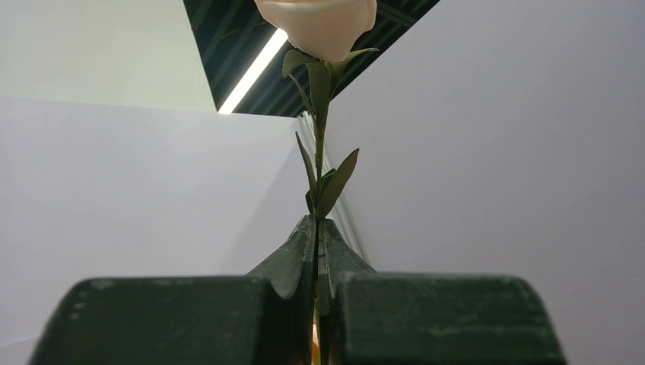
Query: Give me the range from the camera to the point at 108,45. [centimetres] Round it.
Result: 75
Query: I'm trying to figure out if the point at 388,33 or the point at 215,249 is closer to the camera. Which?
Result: point at 215,249
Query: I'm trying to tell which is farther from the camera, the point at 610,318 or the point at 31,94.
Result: point at 31,94
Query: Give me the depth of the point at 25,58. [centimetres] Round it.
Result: 62
